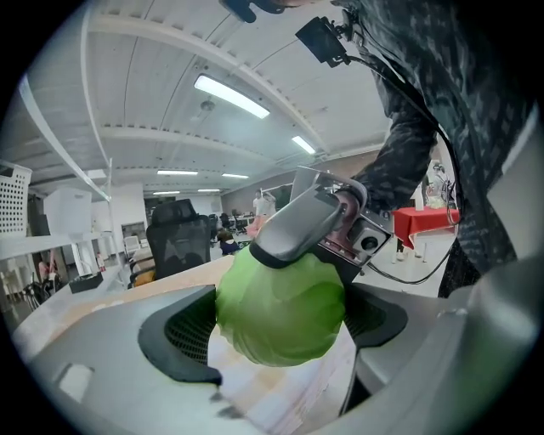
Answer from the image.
Question: Tell me if point x=167, y=138 is beyond 1 metre from the camera.
Answer: yes

Question: Tell me if point x=210, y=107 is beyond 3 metres from the camera.
Answer: no

Question: Tell me if point x=204, y=208 is beyond 8 metres from the camera.
Answer: no

Question: Tell me if point x=323, y=133 is beyond 7 metres from the camera.
Answer: no

Question: Tell me if point x=206, y=263 is beyond 0.2 metres from the camera.
Answer: yes

Question: Tell me if point x=283, y=185 is beyond 2.6 metres from the camera.
Answer: yes

Question: How far is point x=302, y=117 from where the picture was taken? Round it.
Answer: About 2.3 metres from the camera.

Question: I'm wondering how far point x=302, y=117 is from point x=323, y=133. Round it.
Answer: Around 1.1 metres.

